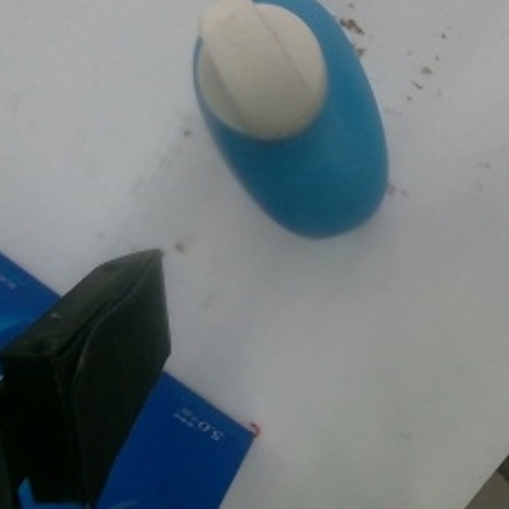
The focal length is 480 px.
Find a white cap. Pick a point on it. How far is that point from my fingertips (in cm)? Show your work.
Where the fingertips would meet: pixel (350, 270), depth: about 11.2 cm
White cap: pixel (263, 67), depth: about 11.9 cm
Forward = object depth - fingertip depth = 11.9 - 11.2 = 0.7 cm
Right of the fingertips: about -2.1 cm
Down from the fingertips: about -5.0 cm
Distance = sqrt(forward^2 + right^2 + down^2) = sqrt(0.7^2 + (-2.1)^2 + (-5.0)^2) = 5.5 cm
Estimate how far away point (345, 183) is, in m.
0.149
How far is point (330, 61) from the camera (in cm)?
13.0
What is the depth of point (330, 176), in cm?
14.5
